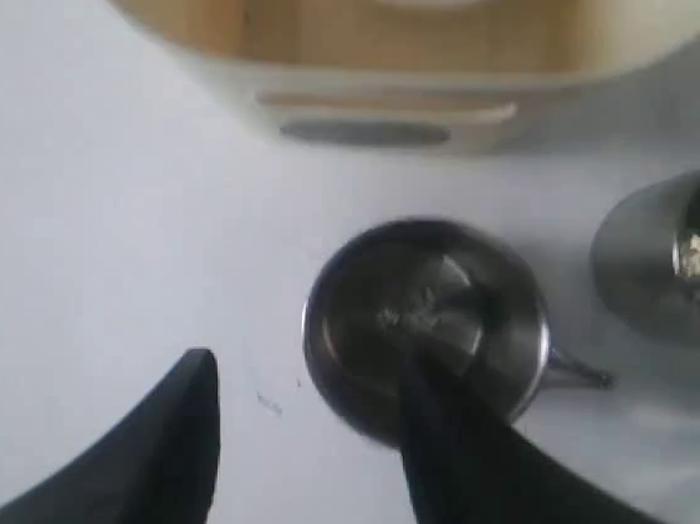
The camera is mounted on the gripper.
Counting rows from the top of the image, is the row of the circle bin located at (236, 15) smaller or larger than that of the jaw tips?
smaller
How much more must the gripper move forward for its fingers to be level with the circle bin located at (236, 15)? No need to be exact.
~24 cm
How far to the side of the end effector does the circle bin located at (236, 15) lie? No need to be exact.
3 cm to the left
